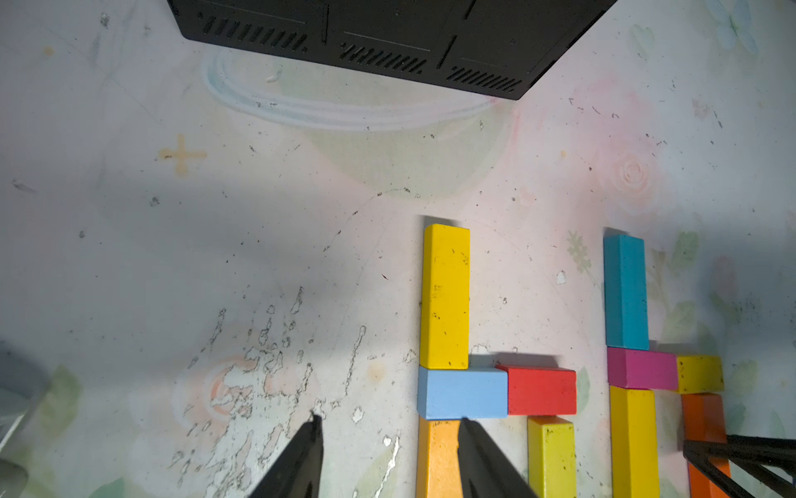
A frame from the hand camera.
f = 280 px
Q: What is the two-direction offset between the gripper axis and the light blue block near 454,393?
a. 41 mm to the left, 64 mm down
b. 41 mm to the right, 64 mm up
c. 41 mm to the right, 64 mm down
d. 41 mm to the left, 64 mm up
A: c
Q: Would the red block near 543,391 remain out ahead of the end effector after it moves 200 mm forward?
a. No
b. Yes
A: a
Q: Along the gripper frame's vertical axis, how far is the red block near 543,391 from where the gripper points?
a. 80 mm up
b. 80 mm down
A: b
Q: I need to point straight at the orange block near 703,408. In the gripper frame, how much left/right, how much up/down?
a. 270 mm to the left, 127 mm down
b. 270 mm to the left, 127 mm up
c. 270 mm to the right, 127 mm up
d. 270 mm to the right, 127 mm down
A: d
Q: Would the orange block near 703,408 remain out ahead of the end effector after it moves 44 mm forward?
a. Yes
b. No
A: a
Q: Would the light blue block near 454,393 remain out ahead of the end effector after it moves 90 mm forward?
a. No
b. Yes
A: a
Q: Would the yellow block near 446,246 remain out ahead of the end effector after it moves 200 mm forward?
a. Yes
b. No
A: b
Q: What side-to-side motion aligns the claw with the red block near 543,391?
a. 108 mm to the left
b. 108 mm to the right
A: b
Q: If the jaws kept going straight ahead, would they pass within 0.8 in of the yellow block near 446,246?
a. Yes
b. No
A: b
